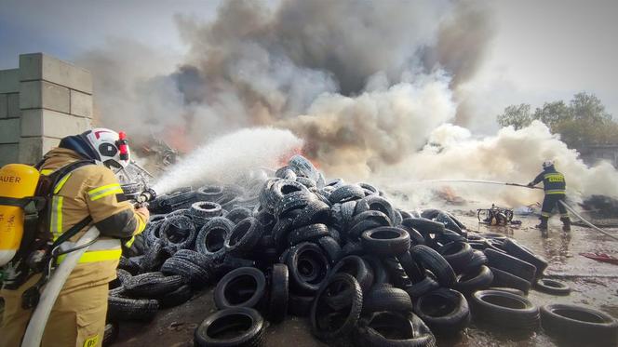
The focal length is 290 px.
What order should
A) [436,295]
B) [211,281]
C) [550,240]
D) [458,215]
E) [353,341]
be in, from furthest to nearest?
[458,215]
[550,240]
[211,281]
[436,295]
[353,341]

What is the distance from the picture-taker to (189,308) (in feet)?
15.3

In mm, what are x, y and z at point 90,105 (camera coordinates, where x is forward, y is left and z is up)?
(8148, 6159, 1917)

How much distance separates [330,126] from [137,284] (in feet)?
68.3

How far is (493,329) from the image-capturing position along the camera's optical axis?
406cm

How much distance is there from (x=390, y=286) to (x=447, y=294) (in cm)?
100

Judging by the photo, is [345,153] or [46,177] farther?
[345,153]

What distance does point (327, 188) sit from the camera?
26.5 feet

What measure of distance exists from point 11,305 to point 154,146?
58.2 ft

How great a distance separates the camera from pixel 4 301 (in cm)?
267

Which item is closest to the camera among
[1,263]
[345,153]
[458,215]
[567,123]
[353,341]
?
[1,263]

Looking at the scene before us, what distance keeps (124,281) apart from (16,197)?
2928mm

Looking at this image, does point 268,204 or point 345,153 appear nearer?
point 268,204

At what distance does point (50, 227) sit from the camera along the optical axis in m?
2.55

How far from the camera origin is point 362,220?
18.3 feet

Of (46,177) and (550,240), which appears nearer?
(46,177)

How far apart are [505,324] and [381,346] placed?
2.07 metres

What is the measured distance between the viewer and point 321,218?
571 centimetres

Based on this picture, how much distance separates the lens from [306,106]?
90.8 ft

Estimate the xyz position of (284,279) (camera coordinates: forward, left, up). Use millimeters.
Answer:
(4172, 356, -1533)

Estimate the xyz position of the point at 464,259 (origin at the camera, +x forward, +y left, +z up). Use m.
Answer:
(5.01, -2.71, -1.49)

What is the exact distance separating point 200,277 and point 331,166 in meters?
17.9

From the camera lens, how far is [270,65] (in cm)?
2850
